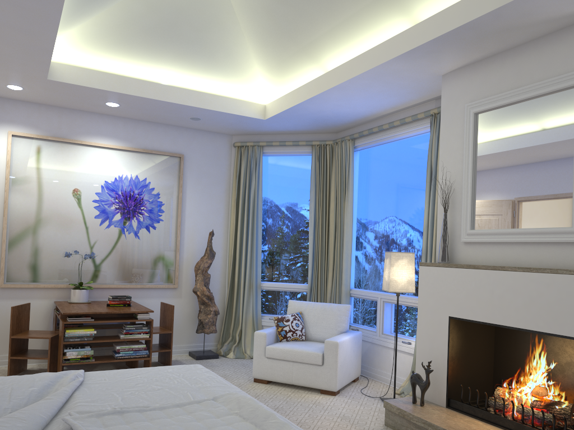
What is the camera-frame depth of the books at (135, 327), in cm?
442.1
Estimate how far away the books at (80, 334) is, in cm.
418.6
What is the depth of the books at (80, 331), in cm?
420.2
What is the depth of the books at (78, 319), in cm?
419.0
